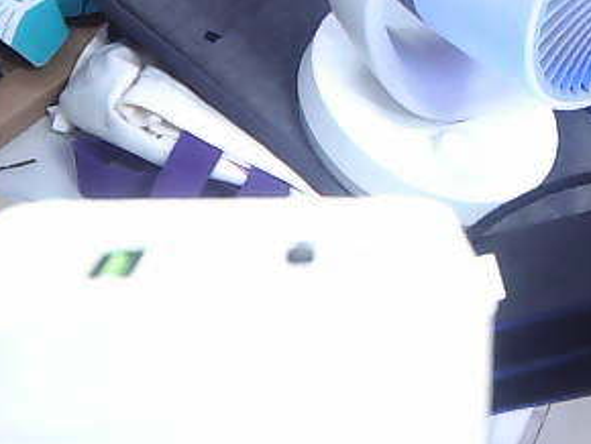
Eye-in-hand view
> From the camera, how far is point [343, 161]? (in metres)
approximately 0.650 metres
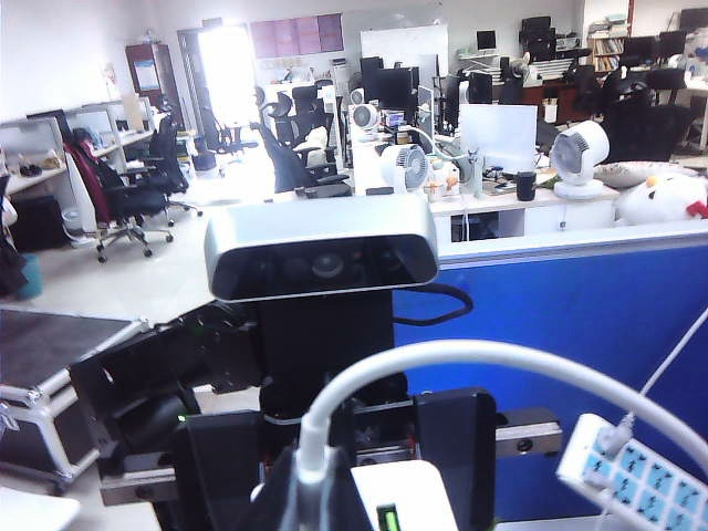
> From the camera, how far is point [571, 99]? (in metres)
approximately 4.405 metres
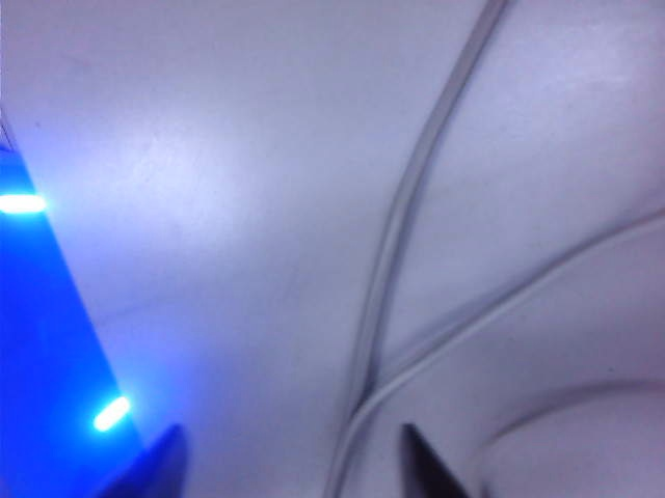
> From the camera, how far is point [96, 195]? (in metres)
approximately 0.191 metres
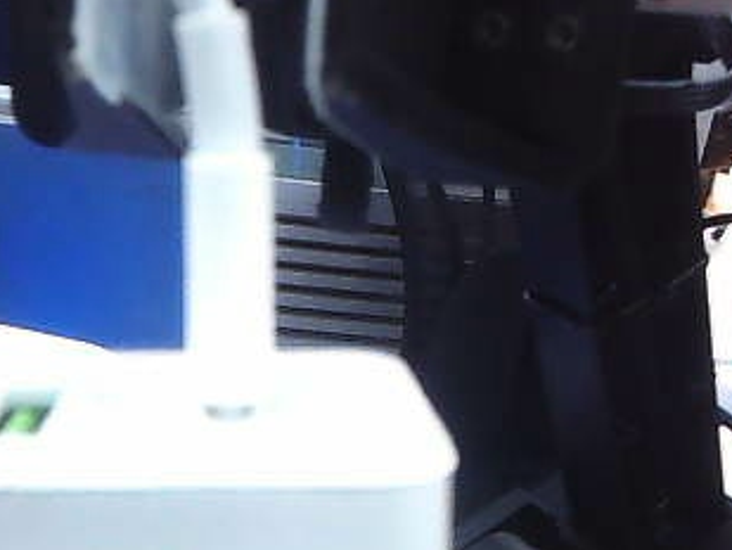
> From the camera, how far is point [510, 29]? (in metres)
approximately 0.162 metres
